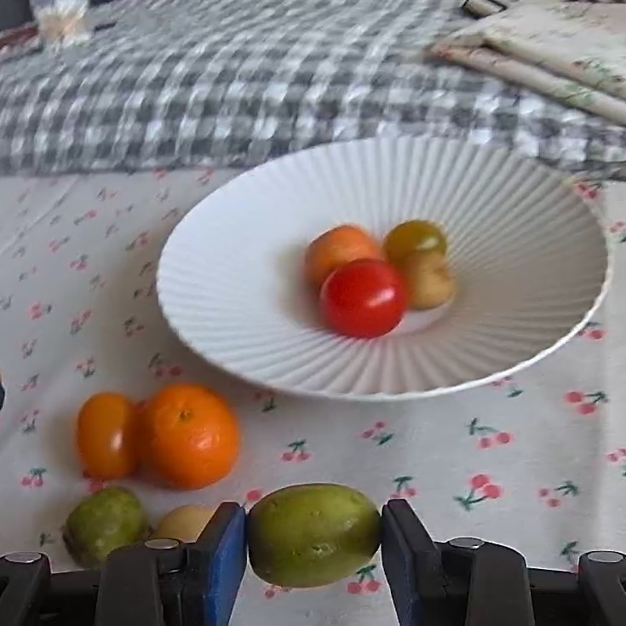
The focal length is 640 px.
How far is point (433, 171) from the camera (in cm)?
35.5
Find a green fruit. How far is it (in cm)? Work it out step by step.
Pixel: (307, 533)
Edge pixels: (313, 484), (313, 587)
Apparent span = 587 − 484 = 103 px
Physical span ≈ 2.3 cm
Depth = focal length × physical span ÷ apparent span = 640 × 2.3 ÷ 103 = 14.3 cm
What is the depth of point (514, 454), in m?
0.243
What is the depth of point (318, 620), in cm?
20.2
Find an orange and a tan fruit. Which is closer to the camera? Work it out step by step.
Orange: at (189, 429), depth ≈ 23.5 cm
Tan fruit: at (431, 284), depth ≈ 29.4 cm
Compare the depths: 23.5 < 29.4
Answer: orange
